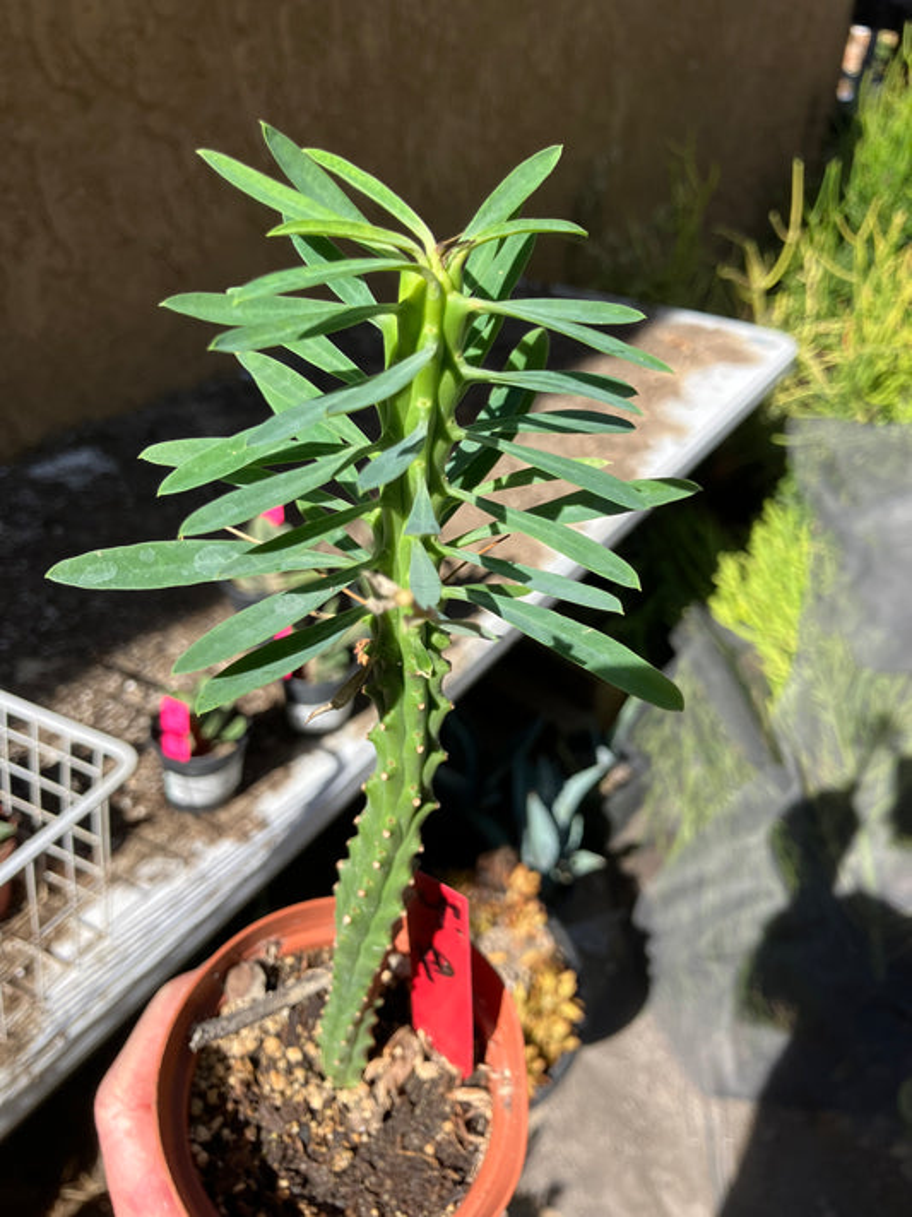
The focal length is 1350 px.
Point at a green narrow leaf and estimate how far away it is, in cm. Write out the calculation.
Pixel: (296, 425)
Endpoints: (173, 486), (433, 353)
Span in the image = √((433 - 173)² + (486 - 353)²) = 292 px
Actual span ≈ 6.2 cm
Depth = focal length × actual span / span in the image = 1350 × 6.2 / 292 = 28.7 cm
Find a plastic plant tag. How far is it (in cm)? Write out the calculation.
Pixel: (442, 969)
Endpoints: (428, 875), (464, 1077)
Span in the image = √((464 - 428)² + (1077 - 875)²) = 205 px
Actual span ≈ 6.4 cm
Depth = focal length × actual span / span in the image = 1350 × 6.4 / 205 = 42.1 cm
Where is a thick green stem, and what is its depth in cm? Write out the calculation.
Pixel: (396, 687)
Endpoints: (355, 1084), (437, 283)
Span in the image = √((437 - 355)² + (1084 - 283)²) = 805 px
Actual span ≈ 21.0 cm
Depth = focal length × actual span / span in the image = 1350 × 21.0 / 805 = 35.2 cm
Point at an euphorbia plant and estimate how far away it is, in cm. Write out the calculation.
Pixel: (392, 490)
Endpoints: (344, 1086), (406, 209)
Span in the image = √((406 - 344)² + (1086 - 209)²) = 879 px
Actual span ≈ 21.2 cm
Depth = focal length × actual span / span in the image = 1350 × 21.2 / 879 = 32.6 cm
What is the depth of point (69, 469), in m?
0.63
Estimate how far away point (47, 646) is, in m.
0.52
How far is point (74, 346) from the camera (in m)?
0.63
